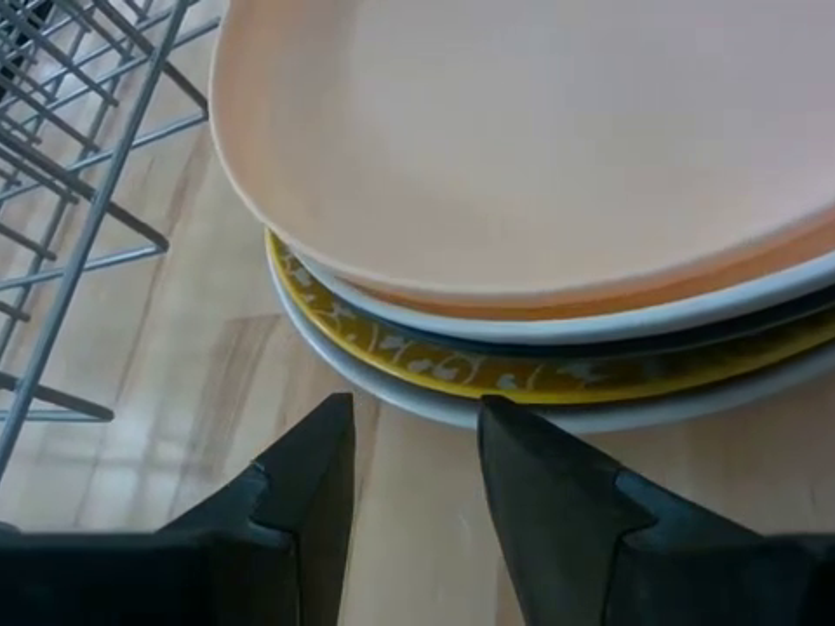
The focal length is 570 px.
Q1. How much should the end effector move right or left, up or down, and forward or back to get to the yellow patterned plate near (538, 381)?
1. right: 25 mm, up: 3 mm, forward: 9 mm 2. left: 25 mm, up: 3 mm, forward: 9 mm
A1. 1.

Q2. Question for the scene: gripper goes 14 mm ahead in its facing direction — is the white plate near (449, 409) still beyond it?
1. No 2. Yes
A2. 2.

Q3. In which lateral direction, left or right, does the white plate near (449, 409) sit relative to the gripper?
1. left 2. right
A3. 2.

